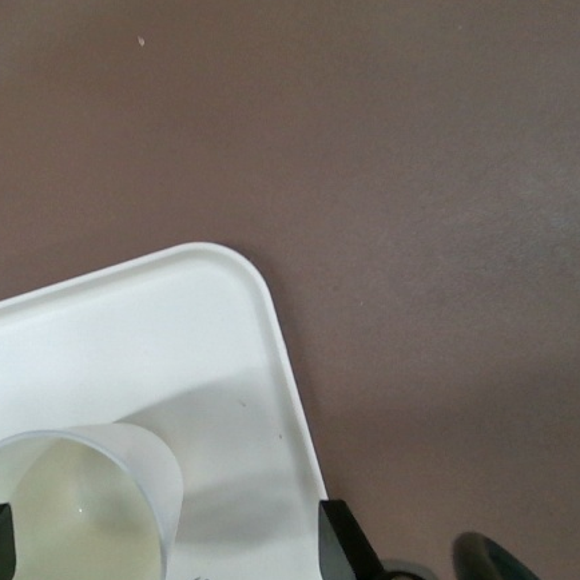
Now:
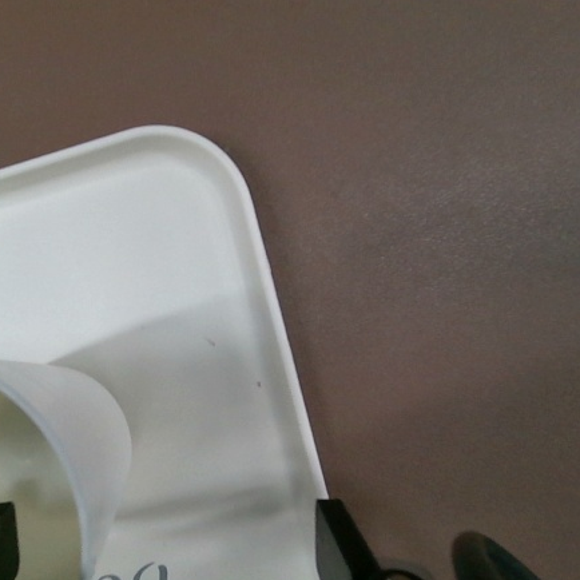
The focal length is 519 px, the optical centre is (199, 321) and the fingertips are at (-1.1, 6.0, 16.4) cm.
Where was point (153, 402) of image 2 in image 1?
[197, 451]
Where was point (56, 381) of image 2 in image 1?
[127, 437]
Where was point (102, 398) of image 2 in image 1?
[161, 449]
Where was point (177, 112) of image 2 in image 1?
[212, 229]
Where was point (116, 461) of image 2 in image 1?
[173, 498]
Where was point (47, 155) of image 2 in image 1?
[115, 265]
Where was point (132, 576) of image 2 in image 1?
out of view
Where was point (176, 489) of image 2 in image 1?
[217, 519]
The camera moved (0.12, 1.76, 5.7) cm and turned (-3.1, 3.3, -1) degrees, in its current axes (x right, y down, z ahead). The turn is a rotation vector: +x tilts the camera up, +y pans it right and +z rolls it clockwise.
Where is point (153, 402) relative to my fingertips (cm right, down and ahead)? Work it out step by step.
In image 1: (197, 451)
Lens distortion: small
Corrected for the turn = (197, 451) rotated by (3.1, -3.3, 1) degrees = (165, 421)
Parallax in y = 421 - 402 = 19 px
Pixels from centre = 421 - 321 = 100 px
Depth = (focal length * move down - pixels from centre * move ahead) / parallax = (519 * 1.76 - 100 * 5.7) / 19 = (913.44 - 570) / 19 = 343.44 / 19 = 18.1 cm
Right of the camera = (x - centre x) * depth / focal length = (153 - 199) * 18.1 / 519 = -1.6 cm
Down from the camera = (y - centre y) * depth / focal length = (402 - 321) * 18.1 / 519 = 2.8 cm
From the fingertips = (right, down, depth) - fingertips = (-1.6, 2.8, 18.1) - (-1.1, 6.0, 16.4) = (-0.5, -3.2, 1.7) cm
If I closed now, would that point be between the fingertips? no
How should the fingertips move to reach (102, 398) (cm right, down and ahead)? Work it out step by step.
In image 1: (161, 449)
Lens distortion: small
Corrected for the turn = (161, 449) rotated by (3.1, -3.3, 1) degrees = (129, 419)
Parallax in x = 129 - 102 = 27 px
Pixels from centre = 129 - 199 = -70 px
Depth = (focal length * move right - pixels from centre * move ahead) / parallax = (519 * 0.12 - (-70) * 5.7) / 27 = (62.28 - (-399)) / 27 = 461.28 / 27 = 17.1 cm
Right of the camera = (x - centre x) * depth / focal length = (102 - 199) * 17.1 / 519 = -3.2 cm
Down from the camera = (y - centre y) * depth / focal length = (398 - 321) * 17.1 / 519 = 2.5 cm
From the fingertips = (right, down, depth) - fingertips = (-3.2, 2.5, 17.1) - (-1.1, 6.0, 16.4) = (-2.1, -3.5, 0.7) cm
If I closed now, would that point be between the fingertips? no
